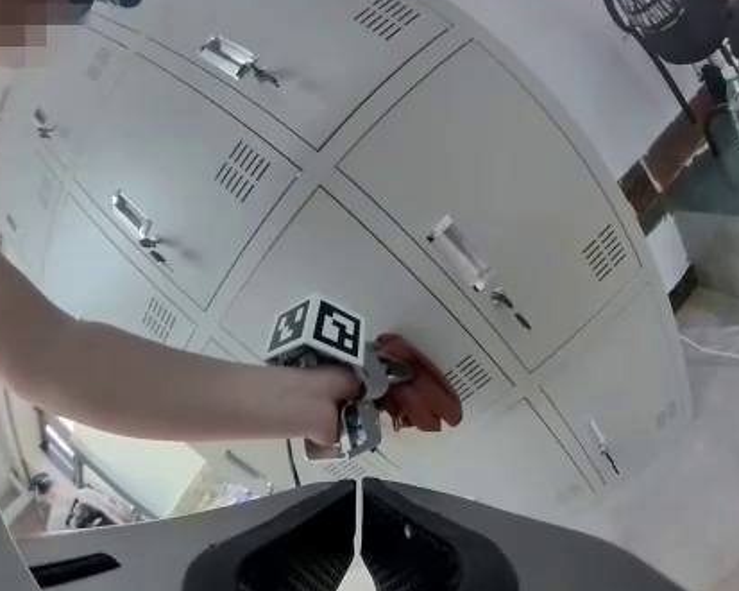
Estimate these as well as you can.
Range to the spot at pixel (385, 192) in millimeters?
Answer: 349 mm
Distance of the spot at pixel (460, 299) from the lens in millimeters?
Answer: 371 mm
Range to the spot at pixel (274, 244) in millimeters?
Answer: 368 mm
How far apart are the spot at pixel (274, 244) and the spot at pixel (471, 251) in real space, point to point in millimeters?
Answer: 266 mm
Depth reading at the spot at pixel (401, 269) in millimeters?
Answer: 367 mm
